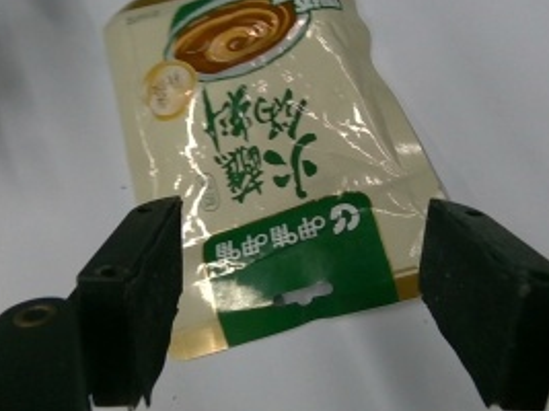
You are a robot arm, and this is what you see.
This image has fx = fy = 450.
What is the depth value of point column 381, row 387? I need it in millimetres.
176
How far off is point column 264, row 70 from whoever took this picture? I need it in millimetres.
199
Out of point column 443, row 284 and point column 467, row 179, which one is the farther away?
point column 467, row 179
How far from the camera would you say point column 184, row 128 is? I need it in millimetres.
201
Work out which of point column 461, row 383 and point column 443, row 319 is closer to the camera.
point column 443, row 319
